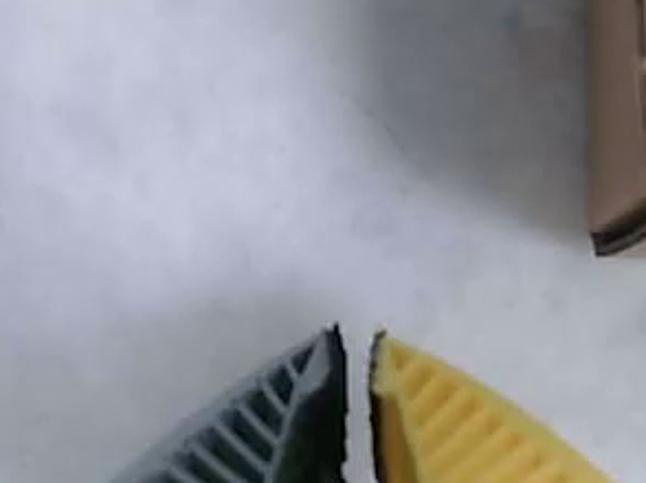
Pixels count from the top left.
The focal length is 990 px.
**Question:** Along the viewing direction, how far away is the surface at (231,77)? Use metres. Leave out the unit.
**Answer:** 0.150

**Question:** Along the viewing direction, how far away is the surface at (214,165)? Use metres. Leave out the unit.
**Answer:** 0.149

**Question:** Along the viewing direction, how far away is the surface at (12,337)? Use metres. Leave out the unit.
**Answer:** 0.150

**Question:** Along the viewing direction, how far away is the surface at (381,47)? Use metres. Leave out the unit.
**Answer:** 0.147

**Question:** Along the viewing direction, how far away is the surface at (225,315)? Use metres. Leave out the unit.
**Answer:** 0.146

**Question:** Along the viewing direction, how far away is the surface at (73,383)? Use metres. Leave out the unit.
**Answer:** 0.150

